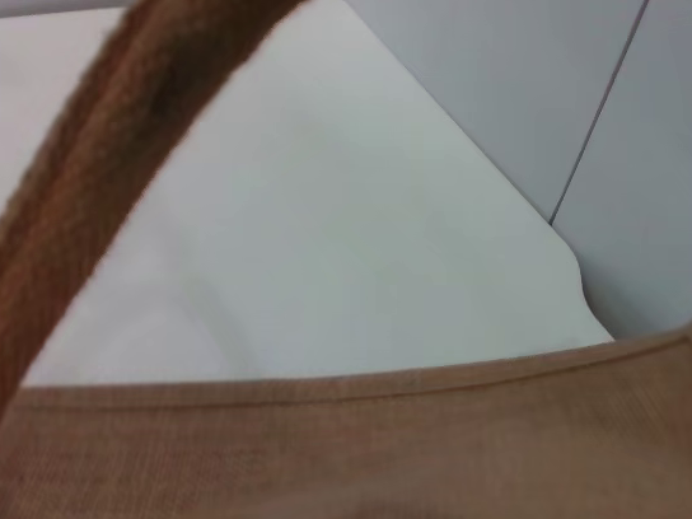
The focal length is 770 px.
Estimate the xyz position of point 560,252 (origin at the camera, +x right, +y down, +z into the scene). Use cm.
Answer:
(13.9, -0.5, 50.0)

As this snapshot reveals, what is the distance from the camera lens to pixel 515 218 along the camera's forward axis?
0.519 meters

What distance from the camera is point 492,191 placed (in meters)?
0.538

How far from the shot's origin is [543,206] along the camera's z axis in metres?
0.534

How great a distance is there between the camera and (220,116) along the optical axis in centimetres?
56.1

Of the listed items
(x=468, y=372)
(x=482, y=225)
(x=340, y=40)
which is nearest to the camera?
(x=468, y=372)

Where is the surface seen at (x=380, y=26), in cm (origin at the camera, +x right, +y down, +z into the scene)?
(3.0, -20.1, 66.8)

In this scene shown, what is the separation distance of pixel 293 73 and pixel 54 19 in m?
0.196

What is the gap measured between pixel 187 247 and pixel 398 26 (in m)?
0.297

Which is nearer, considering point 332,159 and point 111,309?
point 111,309

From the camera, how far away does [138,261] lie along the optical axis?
0.445 meters

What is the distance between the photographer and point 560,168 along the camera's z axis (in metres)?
0.515

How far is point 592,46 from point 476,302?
6.61 inches

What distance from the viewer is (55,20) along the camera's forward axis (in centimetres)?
62.2

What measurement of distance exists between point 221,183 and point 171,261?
0.079m

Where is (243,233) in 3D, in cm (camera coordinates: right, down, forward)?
(-6.3, -1.6, 47.3)

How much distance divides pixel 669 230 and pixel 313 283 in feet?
0.694

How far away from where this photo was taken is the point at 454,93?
0.597 metres

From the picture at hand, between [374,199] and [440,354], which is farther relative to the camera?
[374,199]

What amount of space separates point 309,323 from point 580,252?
20.4 centimetres

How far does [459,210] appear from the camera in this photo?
0.518 m

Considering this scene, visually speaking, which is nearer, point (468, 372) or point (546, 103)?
point (468, 372)

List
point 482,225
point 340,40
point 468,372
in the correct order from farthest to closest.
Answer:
1. point 340,40
2. point 482,225
3. point 468,372
